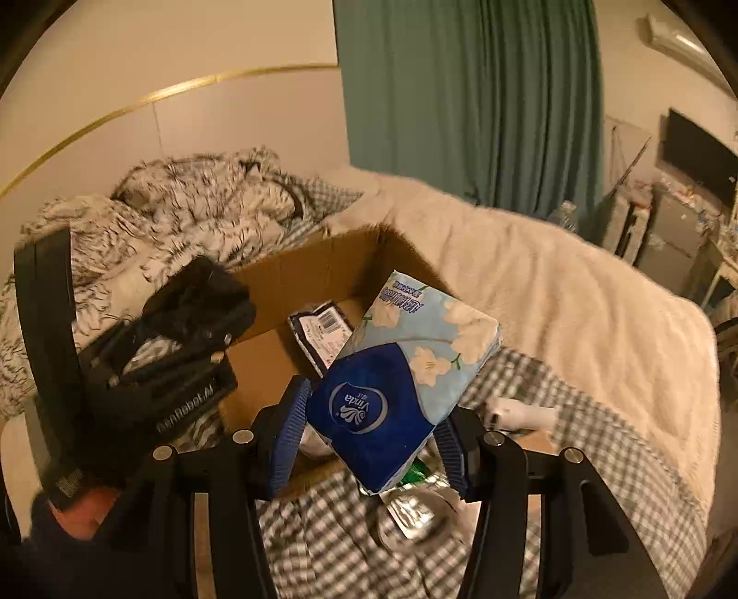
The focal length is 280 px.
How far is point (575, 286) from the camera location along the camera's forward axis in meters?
0.445

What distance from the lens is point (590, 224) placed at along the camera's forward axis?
5.392ft

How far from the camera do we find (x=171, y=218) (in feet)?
1.148

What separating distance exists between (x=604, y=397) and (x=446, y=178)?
5.804 ft

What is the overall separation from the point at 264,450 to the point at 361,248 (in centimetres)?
33.3

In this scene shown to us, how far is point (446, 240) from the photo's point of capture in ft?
2.062

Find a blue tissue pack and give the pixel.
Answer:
[406,369]

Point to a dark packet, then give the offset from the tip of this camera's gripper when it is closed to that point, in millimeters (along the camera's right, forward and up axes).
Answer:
[321, 327], offset (-68, 269, 10)

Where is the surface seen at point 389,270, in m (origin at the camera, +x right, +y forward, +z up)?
(0.030, 0.404, 0.054)

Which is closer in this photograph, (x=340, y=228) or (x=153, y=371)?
(x=153, y=371)

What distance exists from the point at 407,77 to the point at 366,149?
520 mm

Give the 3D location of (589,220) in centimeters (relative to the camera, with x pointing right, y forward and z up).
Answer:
(171.2, 164.2, 68.3)

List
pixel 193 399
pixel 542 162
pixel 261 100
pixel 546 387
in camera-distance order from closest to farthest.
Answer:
pixel 193 399 → pixel 546 387 → pixel 261 100 → pixel 542 162

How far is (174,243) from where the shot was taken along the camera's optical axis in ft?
1.141

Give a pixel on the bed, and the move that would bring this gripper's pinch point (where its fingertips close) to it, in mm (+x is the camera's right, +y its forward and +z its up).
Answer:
(577,300), offset (389, 300, 53)

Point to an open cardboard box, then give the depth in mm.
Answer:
[318, 272], 373 mm

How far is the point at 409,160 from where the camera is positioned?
142.0 centimetres

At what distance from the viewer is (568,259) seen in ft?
1.610

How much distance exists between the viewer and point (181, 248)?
35.4cm

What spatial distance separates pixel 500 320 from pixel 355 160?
3.323 ft

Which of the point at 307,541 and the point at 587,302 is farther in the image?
the point at 587,302
